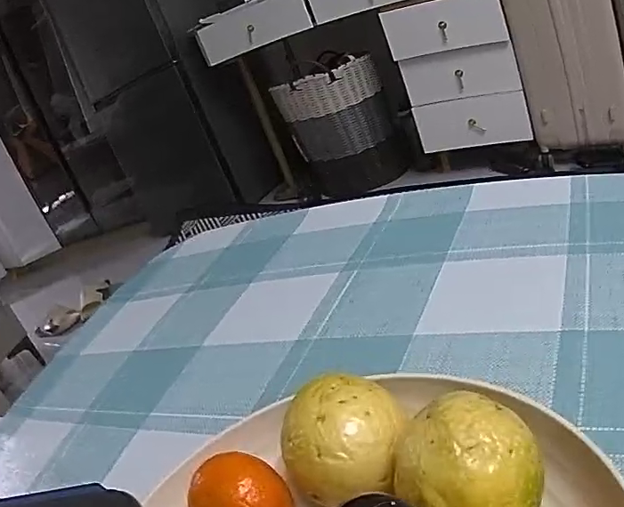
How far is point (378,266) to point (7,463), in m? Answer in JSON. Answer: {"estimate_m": 0.303}
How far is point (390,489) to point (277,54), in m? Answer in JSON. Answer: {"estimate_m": 2.091}
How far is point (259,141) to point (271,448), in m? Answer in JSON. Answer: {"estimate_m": 1.926}
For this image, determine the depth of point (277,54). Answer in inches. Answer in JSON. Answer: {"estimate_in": 81.2}
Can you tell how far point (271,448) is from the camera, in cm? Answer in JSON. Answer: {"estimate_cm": 22.2}
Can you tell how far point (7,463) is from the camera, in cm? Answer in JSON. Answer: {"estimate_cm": 33.7}
